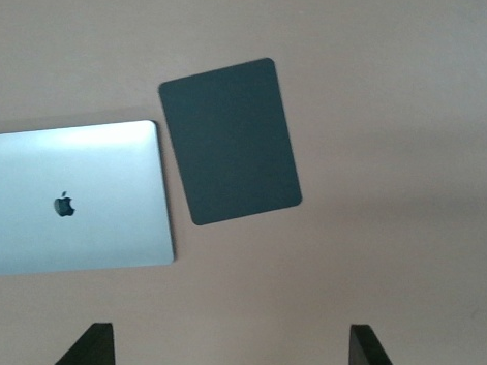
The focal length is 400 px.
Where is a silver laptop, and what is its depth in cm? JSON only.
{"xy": [57, 200], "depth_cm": 58.1}
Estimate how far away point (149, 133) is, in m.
0.554
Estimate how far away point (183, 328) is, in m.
0.626
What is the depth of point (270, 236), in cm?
58.9
